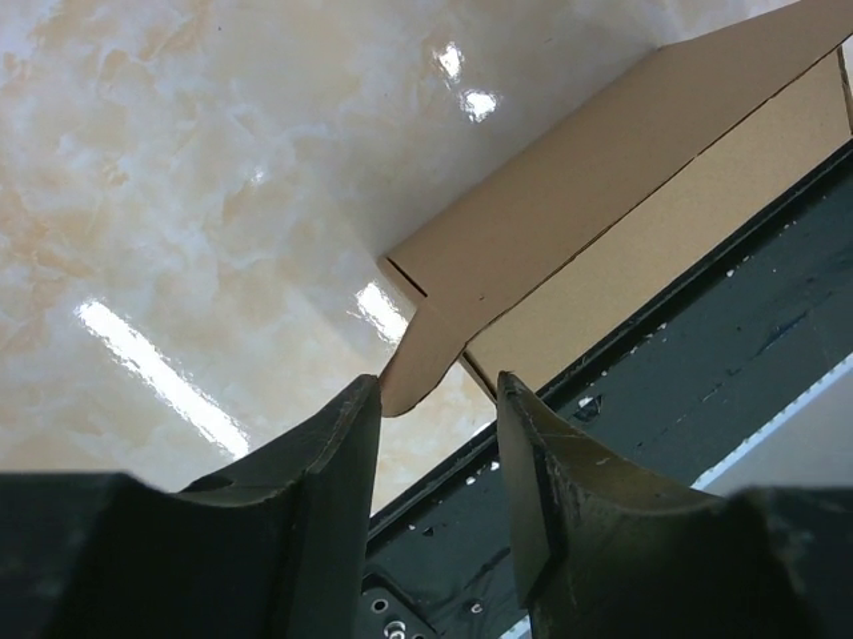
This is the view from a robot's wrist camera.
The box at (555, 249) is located 6 cm from the end effector's fingertips.
